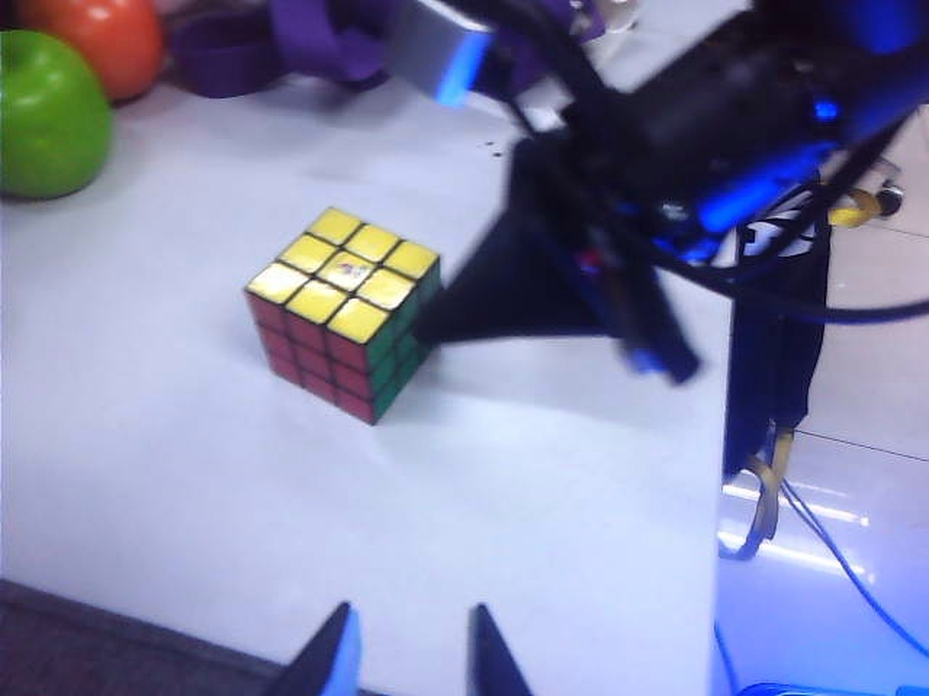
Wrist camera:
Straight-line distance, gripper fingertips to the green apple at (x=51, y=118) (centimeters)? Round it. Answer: Approximately 34 cm.
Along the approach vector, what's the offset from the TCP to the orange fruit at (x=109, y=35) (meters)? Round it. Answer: It's 0.34 m.
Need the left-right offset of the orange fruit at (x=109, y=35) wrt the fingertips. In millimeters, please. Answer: 199 mm to the left, approximately.
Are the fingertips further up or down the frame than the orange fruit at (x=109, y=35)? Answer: In the frame, the fingertips appear further down.
